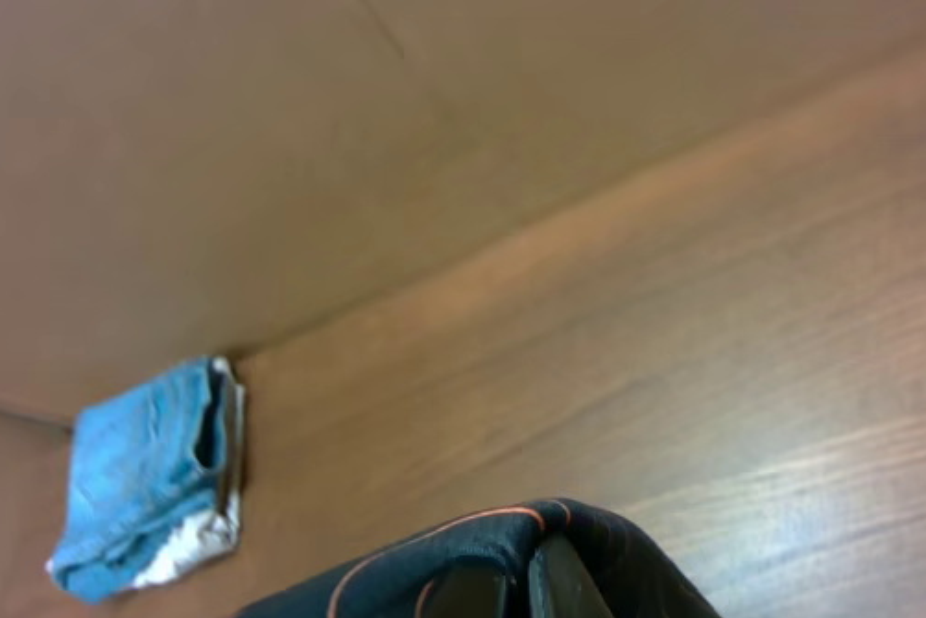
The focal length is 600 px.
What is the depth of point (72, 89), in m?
0.510
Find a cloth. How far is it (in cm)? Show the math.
Position in the image: (159, 436)
Edge pixels: (141, 585), (148, 383)
Apparent size = √((148 - 141)² + (585 - 383)²) = 202 px
True size ≈ 26.4 cm
Depth = focal length × true size / apparent size = 600 × 26.4 / 202 = 78.4 cm
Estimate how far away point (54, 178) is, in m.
0.580
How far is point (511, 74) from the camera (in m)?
0.579
